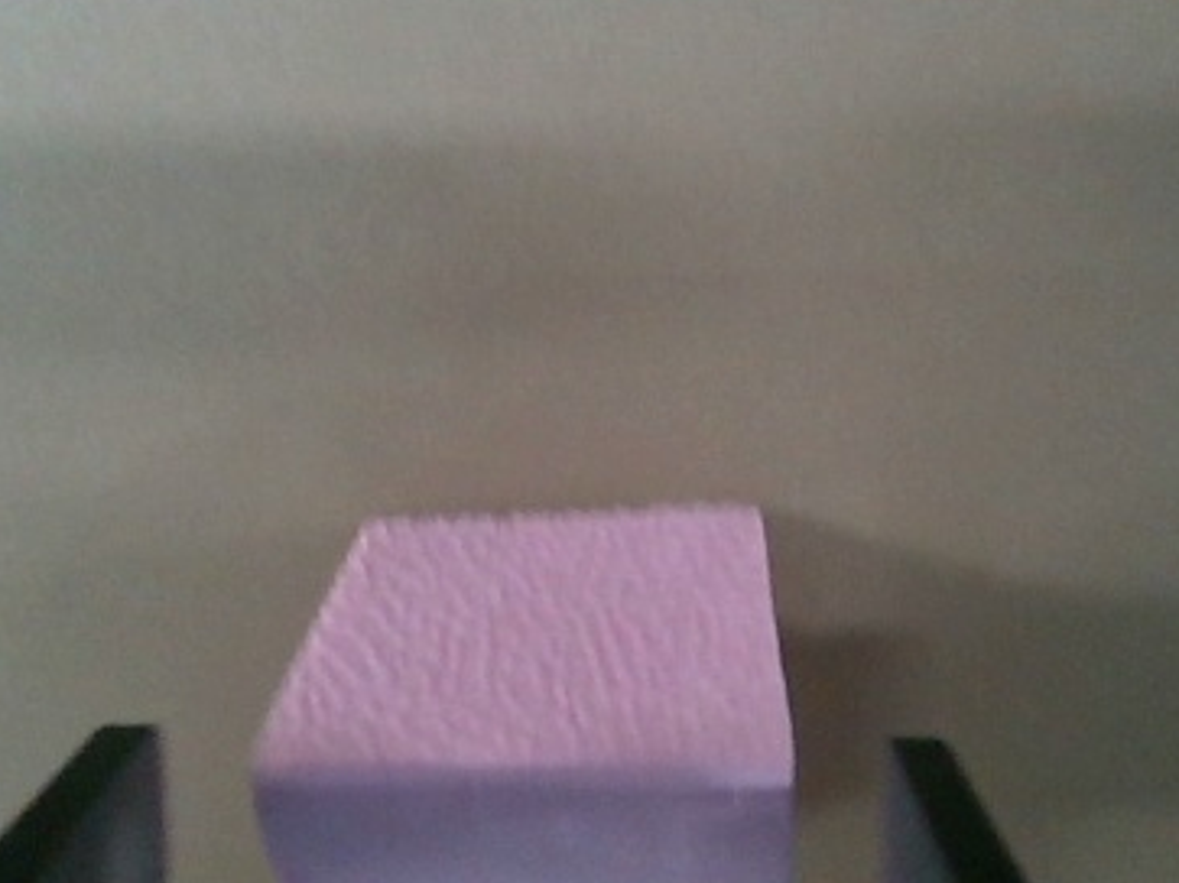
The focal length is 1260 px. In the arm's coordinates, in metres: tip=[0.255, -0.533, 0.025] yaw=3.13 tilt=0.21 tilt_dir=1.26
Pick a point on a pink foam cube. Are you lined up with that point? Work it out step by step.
Pink foam cube: at (531, 657)
Spot straight below the gripper: (525, 804)
Error right in the picture ≈ 0.003 m
Error up in the picture ≈ 0.026 m
Picture right, in the arm's axes = (cos(yaw), sin(yaw)) = (cos(3.13), sin(3.13)) = (-1.000, 0.012)
Picture up, in the arm's axes = (-sin(yaw), cos(yaw)) = (-0.012, -1.000)
Move = error right × picture right + error up × picture up = 0.003 × (-1.000, 0.012) + 0.026 × (-0.012, -1.000) = (-0.003, -0.026) m
New position = tip + move = (0.255, -0.533) + (-0.003, -0.026) = (0.252, -0.559) m
Distance to move = √((-0.003)² + (-0.026)²) = 0.026 m
Lined up (within 0.02 m)? 0.026 ≥ 0.02, so no
